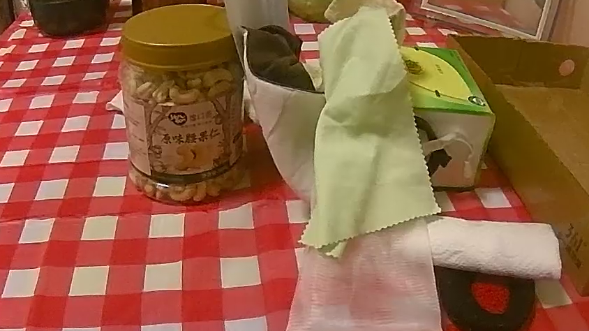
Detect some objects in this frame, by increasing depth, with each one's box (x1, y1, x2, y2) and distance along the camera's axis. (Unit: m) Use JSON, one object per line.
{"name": "cashew nut jar", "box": [120, 4, 244, 204], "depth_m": 0.344}
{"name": "rolled white towel", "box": [427, 216, 561, 279], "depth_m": 0.345}
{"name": "light green cloth", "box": [301, 6, 439, 258], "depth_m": 0.354}
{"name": "cardboard box", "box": [401, 47, 494, 189], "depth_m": 0.402}

